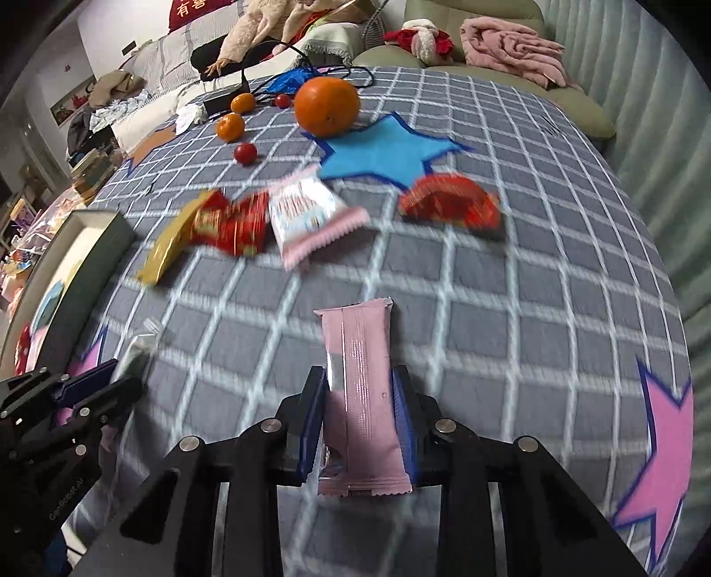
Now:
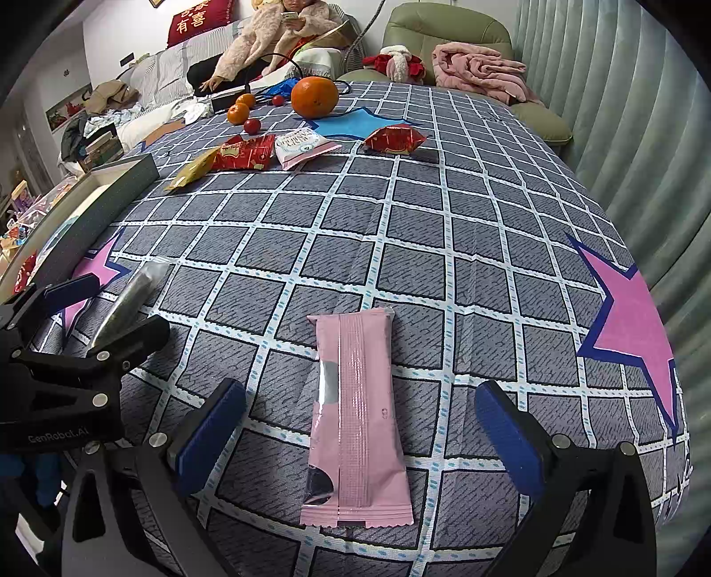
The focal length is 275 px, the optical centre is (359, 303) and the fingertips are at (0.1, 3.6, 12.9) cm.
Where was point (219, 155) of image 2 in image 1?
[195, 230]
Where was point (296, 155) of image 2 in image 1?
[299, 238]
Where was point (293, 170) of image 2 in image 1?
[298, 266]
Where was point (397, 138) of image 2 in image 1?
[454, 207]
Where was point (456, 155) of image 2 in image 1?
[527, 221]
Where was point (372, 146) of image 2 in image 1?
[415, 216]
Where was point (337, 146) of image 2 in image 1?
[359, 217]
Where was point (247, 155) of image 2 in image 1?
[231, 235]
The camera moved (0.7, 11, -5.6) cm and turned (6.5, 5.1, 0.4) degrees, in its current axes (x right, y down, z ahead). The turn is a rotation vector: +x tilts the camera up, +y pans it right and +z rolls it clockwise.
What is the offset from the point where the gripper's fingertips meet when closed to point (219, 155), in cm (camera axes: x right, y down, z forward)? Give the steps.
In image 1: (195, 230)
Lens distortion: too large to triangulate
Estimated depth ≈ 21.2 cm
Right of the camera ≈ -13.4 cm
Down from the camera ≈ -14.3 cm
Offset = (right, down, depth) - fingertips = (-13.4, -14.3, 21.2) - (0.1, 3.6, 12.9) = (-13.5, -17.9, 8.3) cm
Would the fingertips close on that exact spot? no
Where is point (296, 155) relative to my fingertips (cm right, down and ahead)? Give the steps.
In image 1: (299, 238)
Lens distortion: too large to triangulate
Estimated depth ≈ 21.1 cm
Right of the camera ≈ -5.5 cm
Down from the camera ≈ -12.9 cm
Offset = (right, down, depth) - fingertips = (-5.5, -12.9, 21.1) - (0.1, 3.6, 12.9) = (-5.6, -16.5, 8.2) cm
Would the fingertips close on that exact spot? no
